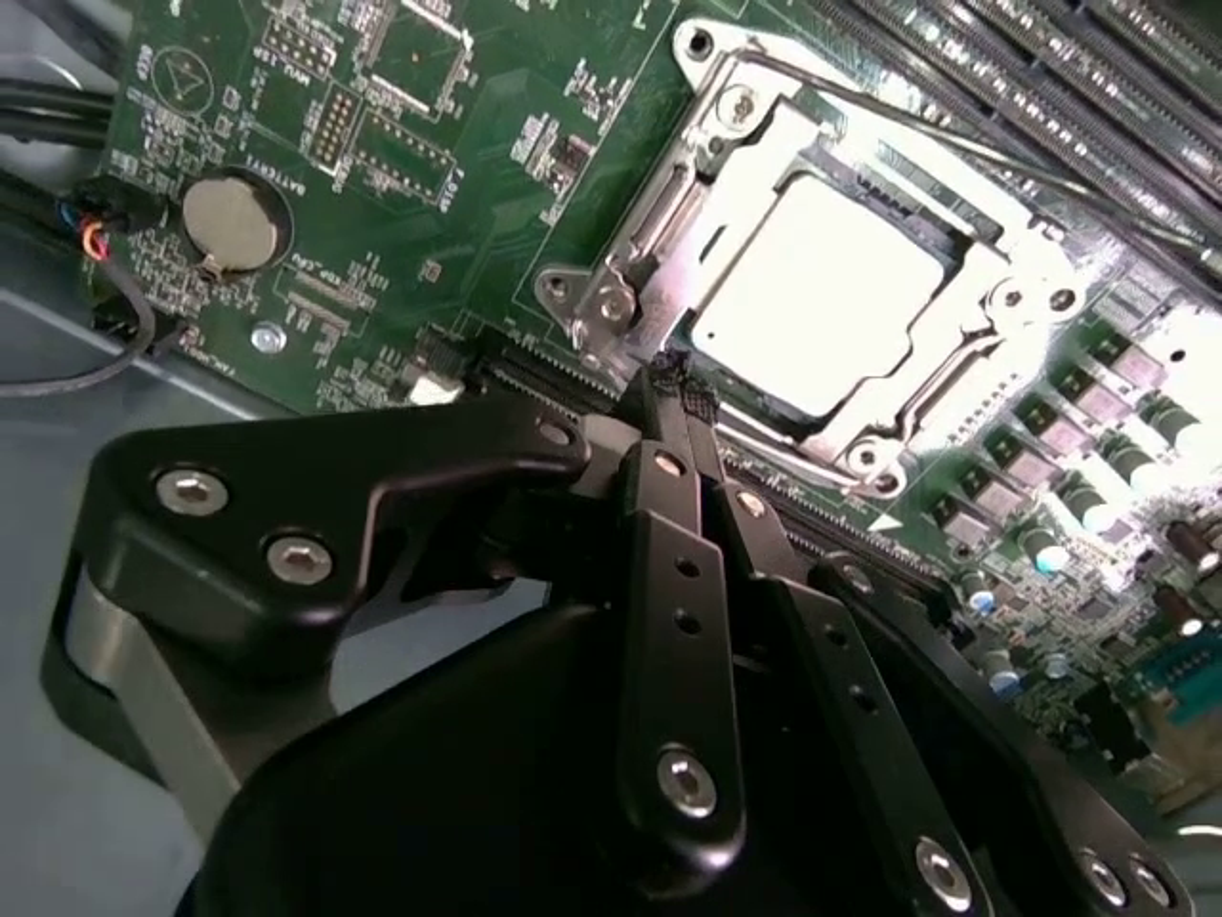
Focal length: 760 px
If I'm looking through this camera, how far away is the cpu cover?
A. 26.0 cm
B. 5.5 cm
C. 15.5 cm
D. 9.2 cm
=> C
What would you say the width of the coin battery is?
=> 2.2 cm
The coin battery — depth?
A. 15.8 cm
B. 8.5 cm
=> A
